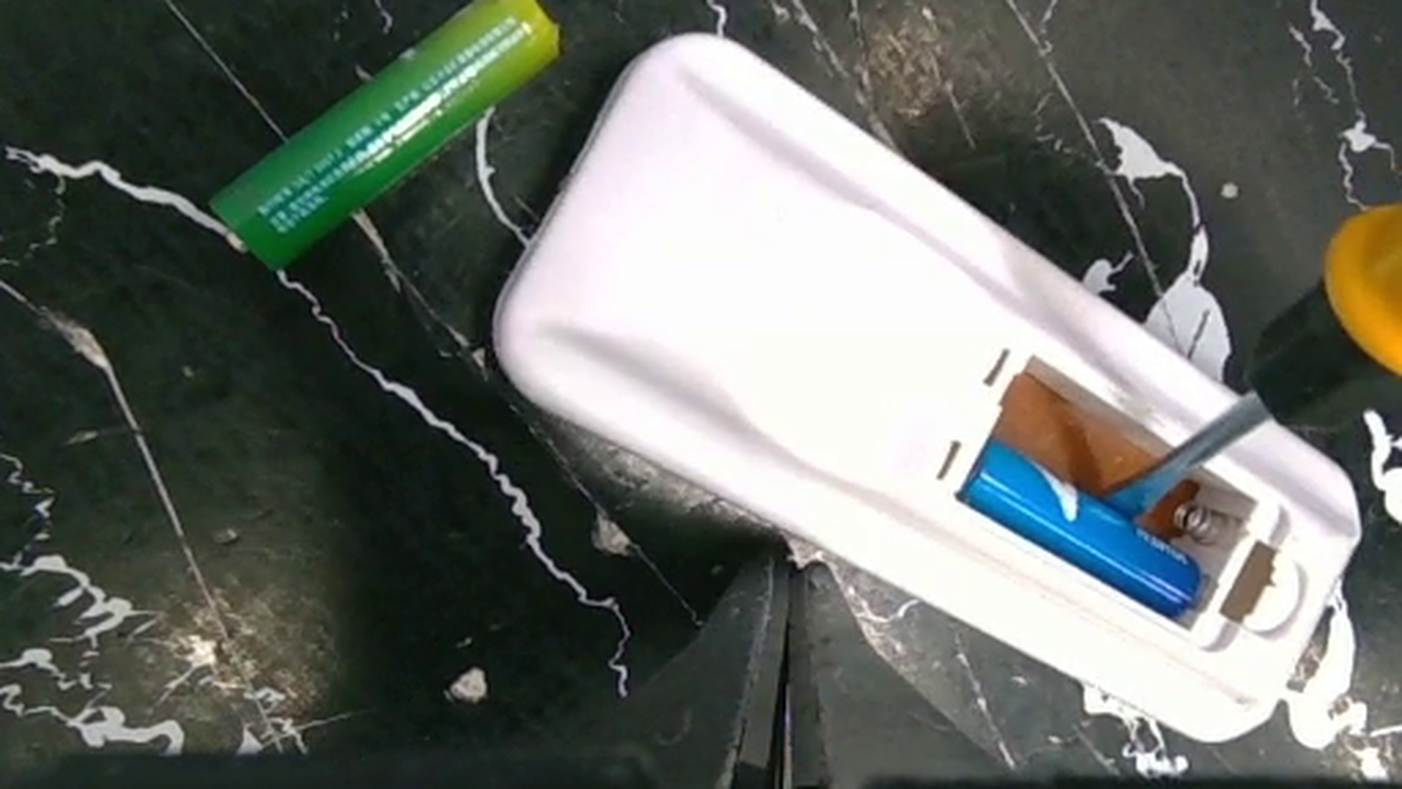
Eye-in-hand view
**Suppose the robot spins its wrist half a turn around the camera's viewing axis. Would the green battery at column 406, row 113 then appear right or left of the blue battery at column 1072, row 524?**
Right.

**Viewing this image upside down (turned, not mirrored), which side of the blue battery at column 1072, row 524 is the green battery at column 406, row 113 on, left or right?**
Right.

